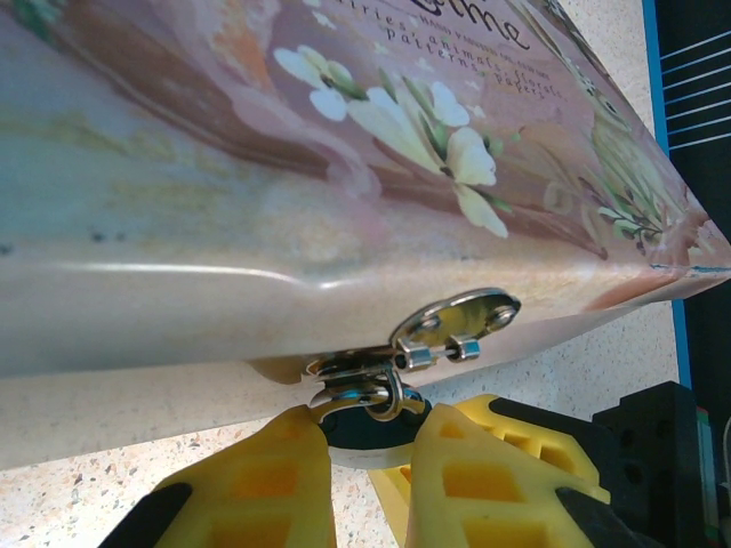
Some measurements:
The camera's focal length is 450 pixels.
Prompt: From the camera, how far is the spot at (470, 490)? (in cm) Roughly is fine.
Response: about 7 cm

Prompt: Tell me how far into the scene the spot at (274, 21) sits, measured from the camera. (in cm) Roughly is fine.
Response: about 7 cm

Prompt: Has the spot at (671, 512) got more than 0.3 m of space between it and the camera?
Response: no

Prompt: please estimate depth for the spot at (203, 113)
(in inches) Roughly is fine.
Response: about 2 in

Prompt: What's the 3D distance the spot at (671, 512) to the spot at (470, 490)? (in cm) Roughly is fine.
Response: about 9 cm

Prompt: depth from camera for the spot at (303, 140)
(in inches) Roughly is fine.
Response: about 2 in

